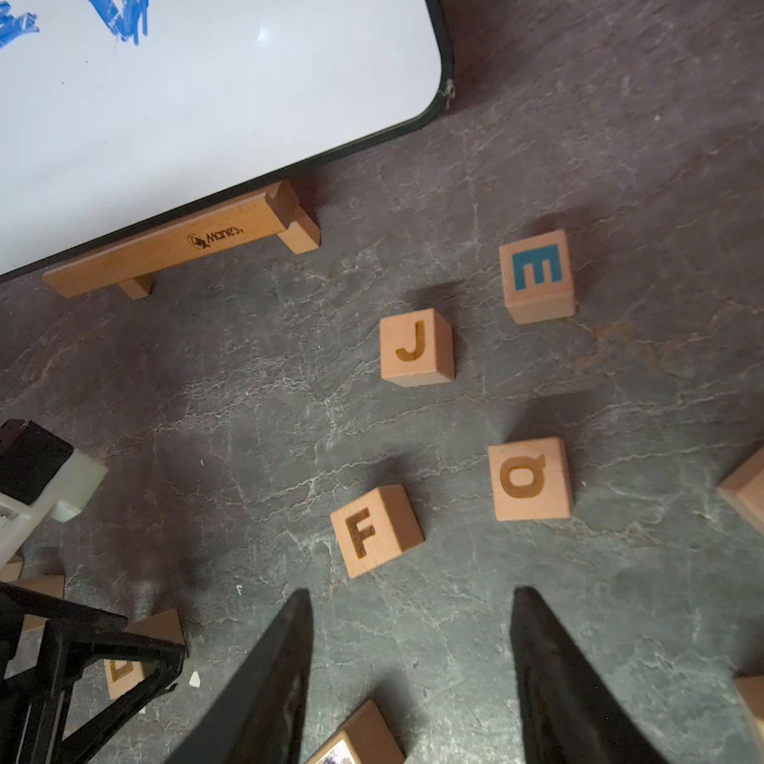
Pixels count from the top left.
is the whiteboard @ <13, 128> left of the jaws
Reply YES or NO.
YES
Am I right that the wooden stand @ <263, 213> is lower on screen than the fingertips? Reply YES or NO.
NO
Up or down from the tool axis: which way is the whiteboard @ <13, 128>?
up
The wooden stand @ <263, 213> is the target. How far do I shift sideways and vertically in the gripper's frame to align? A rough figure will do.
8 cm to the left; 6 cm up
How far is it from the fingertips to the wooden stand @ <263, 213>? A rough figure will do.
20 cm
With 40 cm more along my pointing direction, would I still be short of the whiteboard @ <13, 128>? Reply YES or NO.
NO
